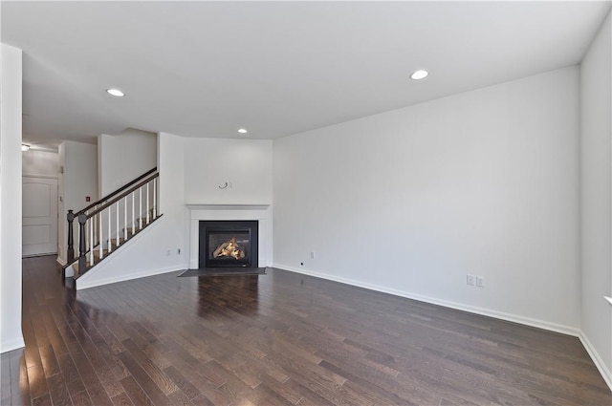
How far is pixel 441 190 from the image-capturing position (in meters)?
3.22

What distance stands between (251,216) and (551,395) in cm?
451

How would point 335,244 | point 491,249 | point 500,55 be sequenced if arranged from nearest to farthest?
point 500,55 → point 491,249 → point 335,244

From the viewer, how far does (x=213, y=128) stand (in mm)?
4465

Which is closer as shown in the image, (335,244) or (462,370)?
(462,370)

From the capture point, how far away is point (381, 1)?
5.42 ft

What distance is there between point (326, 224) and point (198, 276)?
2404 millimetres

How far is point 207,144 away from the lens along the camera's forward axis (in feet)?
16.9

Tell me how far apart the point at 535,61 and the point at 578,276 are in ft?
6.79

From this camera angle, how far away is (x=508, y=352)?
2.19 meters

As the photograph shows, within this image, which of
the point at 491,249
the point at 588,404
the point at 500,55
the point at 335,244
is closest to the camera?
the point at 588,404

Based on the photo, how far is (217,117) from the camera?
3859 mm

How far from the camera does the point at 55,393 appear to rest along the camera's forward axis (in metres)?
1.70

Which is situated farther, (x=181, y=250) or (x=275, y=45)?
(x=181, y=250)

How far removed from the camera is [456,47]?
7.02 feet

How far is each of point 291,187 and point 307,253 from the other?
1.29 meters

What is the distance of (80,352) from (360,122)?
4.13m

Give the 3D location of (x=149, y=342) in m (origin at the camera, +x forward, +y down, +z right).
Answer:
(2.32, 1.26, -1.42)

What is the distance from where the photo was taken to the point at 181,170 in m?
5.07

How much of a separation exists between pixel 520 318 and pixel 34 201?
962 centimetres

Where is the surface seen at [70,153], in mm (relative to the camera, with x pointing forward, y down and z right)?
(5531, -1073, -5086)

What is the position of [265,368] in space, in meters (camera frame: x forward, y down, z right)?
(1.97, 1.27, -0.31)
